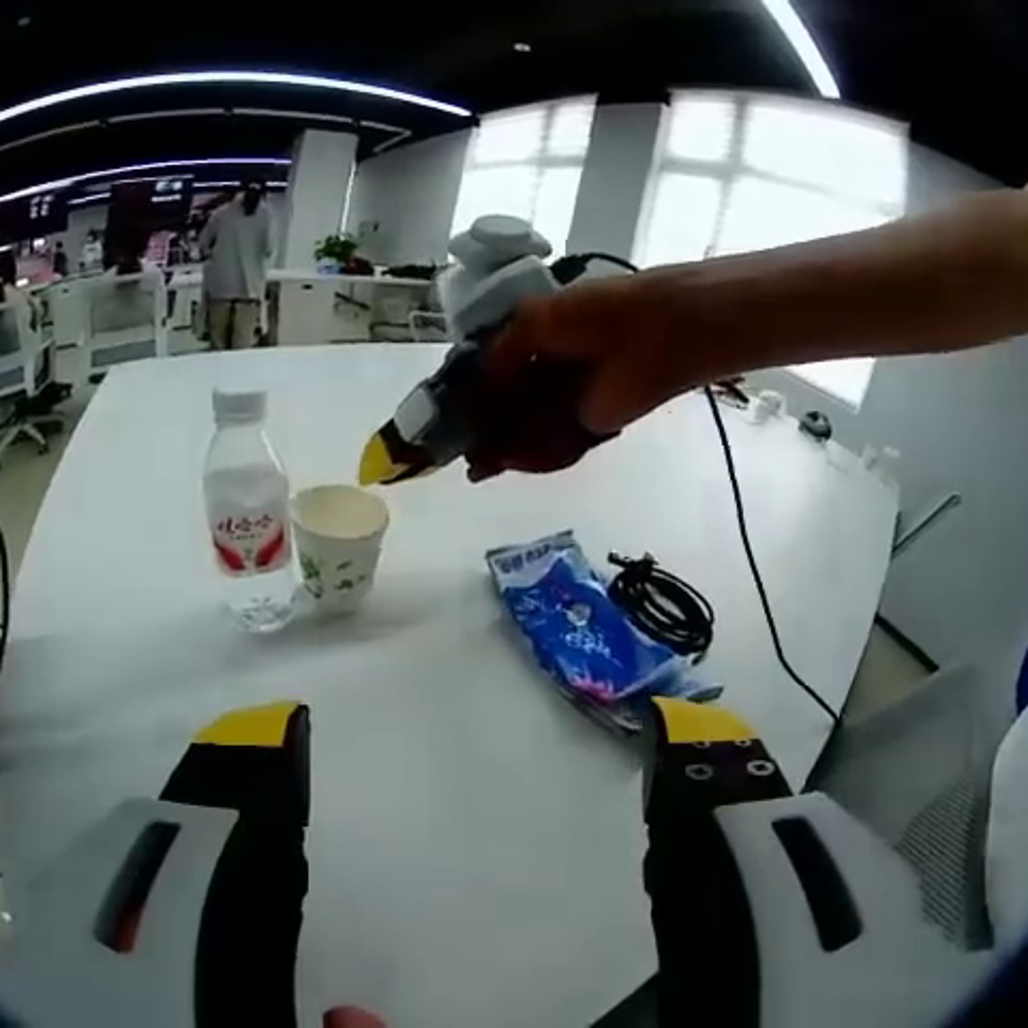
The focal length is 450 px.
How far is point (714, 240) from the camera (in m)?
2.155
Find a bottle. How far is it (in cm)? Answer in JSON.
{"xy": [245, 480], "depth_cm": 23.3}
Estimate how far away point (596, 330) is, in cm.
19.2
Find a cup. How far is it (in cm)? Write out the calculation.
Position in the image: (341, 523)
Opposite edges: (340, 485), (340, 611)
Size in the image = 611 - 485 = 126 px
Actual size ~ 9.4 cm
Distance = focal length * actual size / size in the image = 450 * 9.4 / 126 = 33.6 cm
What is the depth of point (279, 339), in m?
2.824
